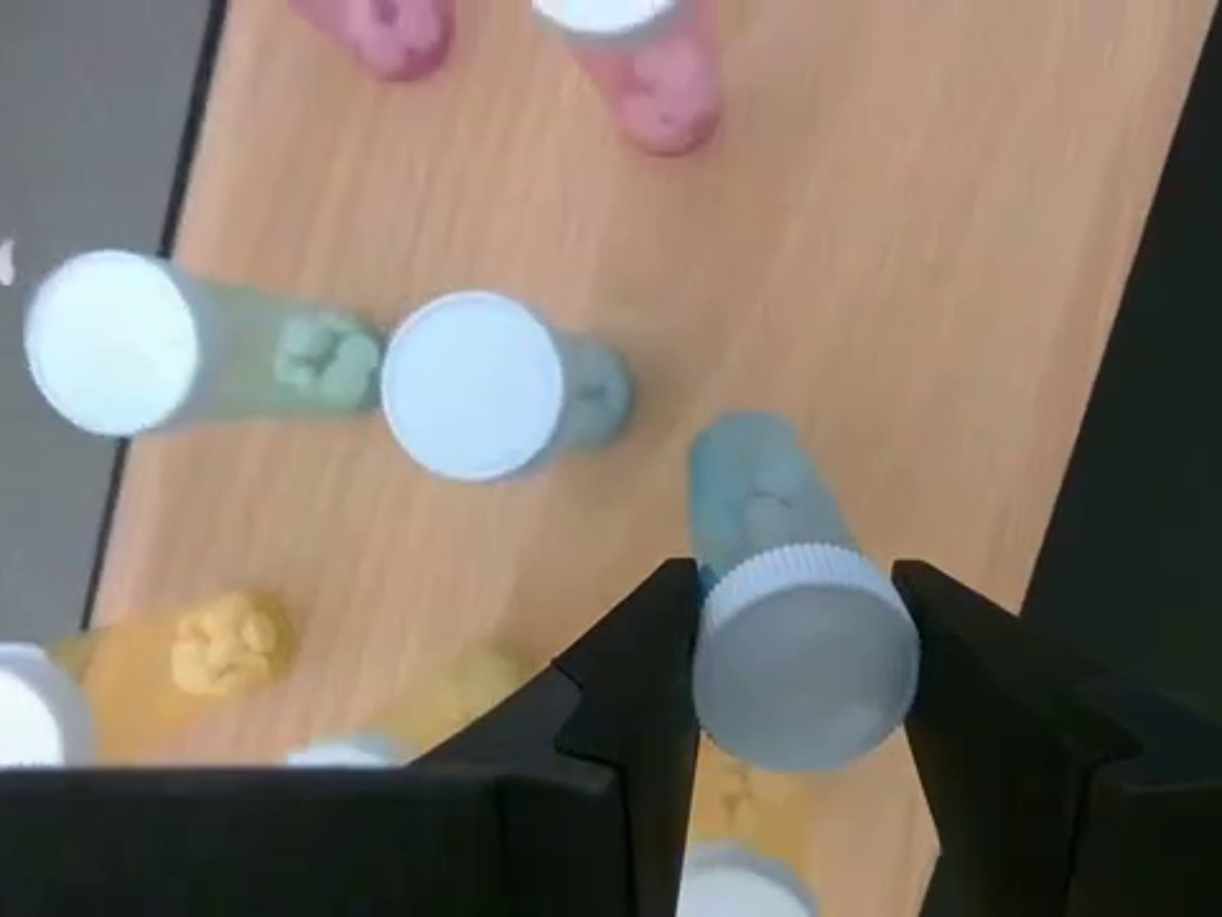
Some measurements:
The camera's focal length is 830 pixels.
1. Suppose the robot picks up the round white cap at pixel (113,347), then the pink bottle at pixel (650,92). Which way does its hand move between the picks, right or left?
right
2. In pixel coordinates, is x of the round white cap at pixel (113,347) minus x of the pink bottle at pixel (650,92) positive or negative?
negative
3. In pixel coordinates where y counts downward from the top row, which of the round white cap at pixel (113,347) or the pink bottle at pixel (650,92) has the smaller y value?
the pink bottle
